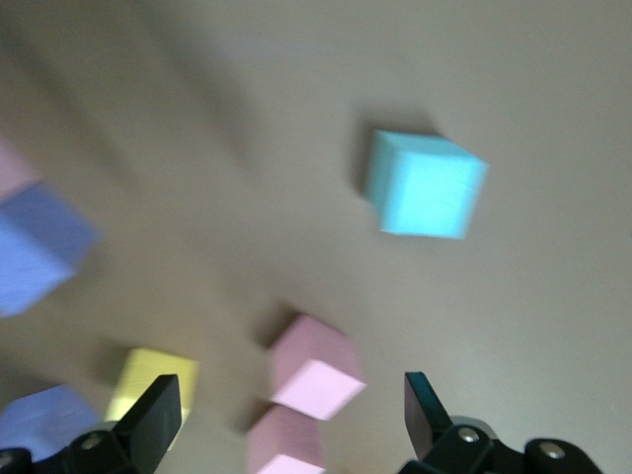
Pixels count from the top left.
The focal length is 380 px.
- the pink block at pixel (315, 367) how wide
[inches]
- 3.8 inches
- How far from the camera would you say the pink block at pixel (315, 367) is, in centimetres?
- 33.0 centimetres
